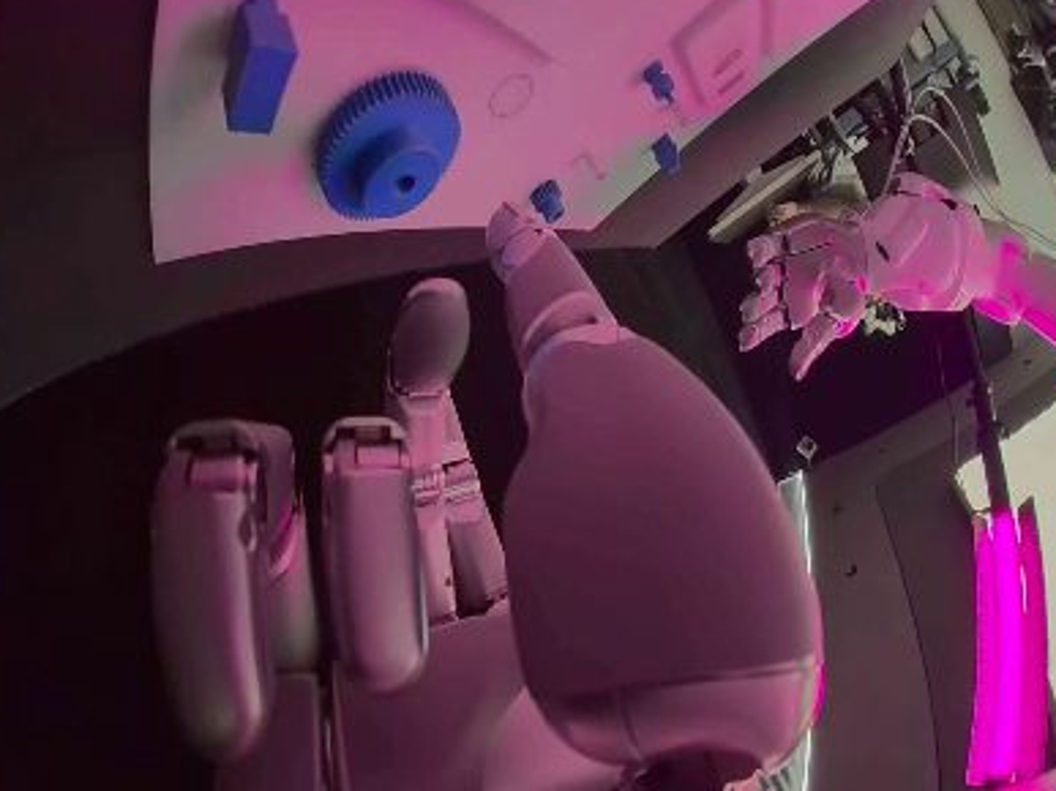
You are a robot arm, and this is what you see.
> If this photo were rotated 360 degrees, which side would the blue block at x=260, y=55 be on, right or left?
Left.
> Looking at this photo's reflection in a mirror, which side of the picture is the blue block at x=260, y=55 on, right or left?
Right.
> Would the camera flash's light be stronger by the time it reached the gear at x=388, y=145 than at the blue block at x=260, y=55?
No.
